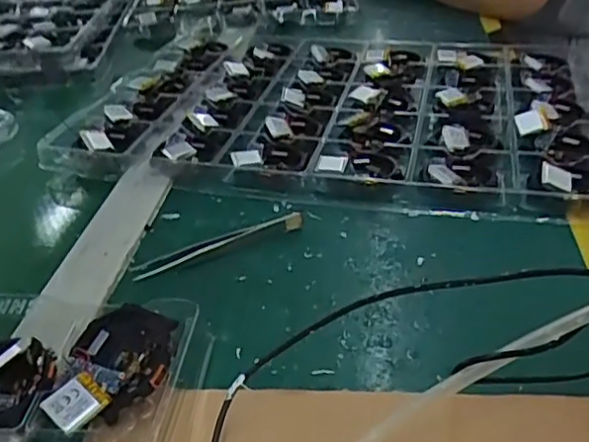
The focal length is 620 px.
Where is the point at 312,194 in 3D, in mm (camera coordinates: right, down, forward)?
(13, -19, 443)

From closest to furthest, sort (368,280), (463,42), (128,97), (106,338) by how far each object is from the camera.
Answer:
(106,338) → (368,280) → (128,97) → (463,42)

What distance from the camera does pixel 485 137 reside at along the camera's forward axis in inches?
19.98

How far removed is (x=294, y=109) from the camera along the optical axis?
0.547 meters

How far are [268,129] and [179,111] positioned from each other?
0.324ft

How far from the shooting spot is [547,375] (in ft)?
0.938

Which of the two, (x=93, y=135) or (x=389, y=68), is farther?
(x=389, y=68)

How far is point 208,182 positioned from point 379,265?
151 millimetres

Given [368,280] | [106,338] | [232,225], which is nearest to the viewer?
[106,338]

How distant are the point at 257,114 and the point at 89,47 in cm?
28.0

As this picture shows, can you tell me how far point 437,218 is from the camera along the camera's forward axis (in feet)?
1.391

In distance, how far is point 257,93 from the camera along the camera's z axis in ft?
1.930

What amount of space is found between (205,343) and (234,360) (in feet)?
0.062

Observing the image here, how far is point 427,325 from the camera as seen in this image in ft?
1.087

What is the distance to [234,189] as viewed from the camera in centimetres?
45.3

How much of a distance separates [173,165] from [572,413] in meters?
0.315

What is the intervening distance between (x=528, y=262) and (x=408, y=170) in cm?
12.2

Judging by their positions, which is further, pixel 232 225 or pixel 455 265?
pixel 232 225

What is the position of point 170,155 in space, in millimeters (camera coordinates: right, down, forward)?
(-94, -49, 472)

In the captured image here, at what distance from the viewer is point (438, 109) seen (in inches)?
21.16

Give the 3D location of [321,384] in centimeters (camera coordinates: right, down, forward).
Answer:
(1.3, 8.0, 30.1)

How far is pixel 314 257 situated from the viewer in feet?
1.272

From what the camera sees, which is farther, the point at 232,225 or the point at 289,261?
the point at 232,225
